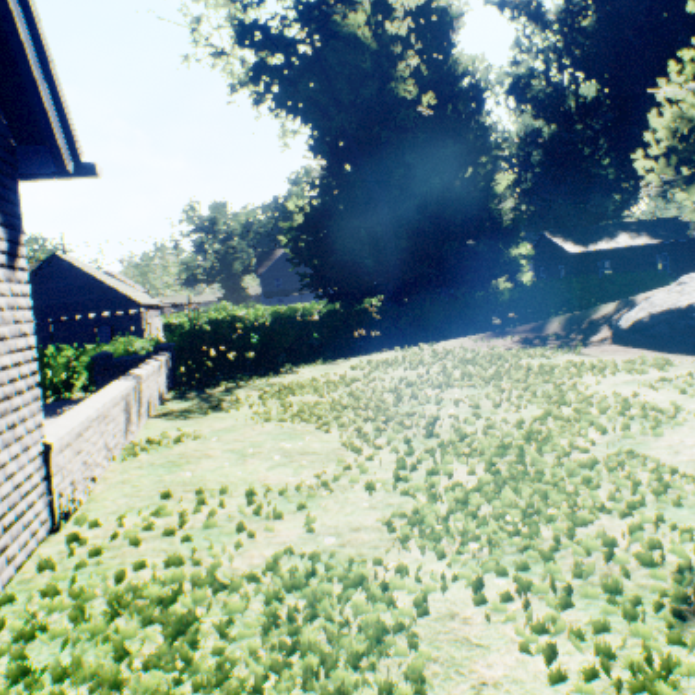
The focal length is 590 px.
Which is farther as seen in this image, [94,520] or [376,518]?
[94,520]

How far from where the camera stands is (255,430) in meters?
8.94

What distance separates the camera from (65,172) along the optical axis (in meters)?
5.86

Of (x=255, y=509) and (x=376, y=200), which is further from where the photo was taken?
(x=376, y=200)

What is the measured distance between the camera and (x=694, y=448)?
216 inches

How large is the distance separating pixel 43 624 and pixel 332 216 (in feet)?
92.9

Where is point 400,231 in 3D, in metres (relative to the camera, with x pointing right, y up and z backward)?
(2.71, 5.76, -28.22)

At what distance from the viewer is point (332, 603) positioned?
3.80 m

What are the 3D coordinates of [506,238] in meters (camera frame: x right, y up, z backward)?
(9.58, 6.57, -33.82)

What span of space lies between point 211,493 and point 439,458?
7.66 feet

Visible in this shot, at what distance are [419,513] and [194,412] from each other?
284 inches

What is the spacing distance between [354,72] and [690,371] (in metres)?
23.3

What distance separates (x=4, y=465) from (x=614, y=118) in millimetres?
43651

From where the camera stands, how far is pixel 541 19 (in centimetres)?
3834

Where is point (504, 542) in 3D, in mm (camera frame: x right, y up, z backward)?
(1151, -1371, -4336)

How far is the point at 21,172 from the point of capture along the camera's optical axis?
5.77 metres

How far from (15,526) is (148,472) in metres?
2.41

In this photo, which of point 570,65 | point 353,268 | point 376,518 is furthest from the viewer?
point 570,65

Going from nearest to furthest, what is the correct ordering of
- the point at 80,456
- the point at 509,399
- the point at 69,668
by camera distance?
the point at 69,668 → the point at 80,456 → the point at 509,399

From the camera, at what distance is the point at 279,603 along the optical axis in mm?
3798

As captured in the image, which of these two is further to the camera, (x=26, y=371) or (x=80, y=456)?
(x=80, y=456)

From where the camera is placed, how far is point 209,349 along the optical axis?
24.3m

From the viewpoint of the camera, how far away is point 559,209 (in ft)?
211
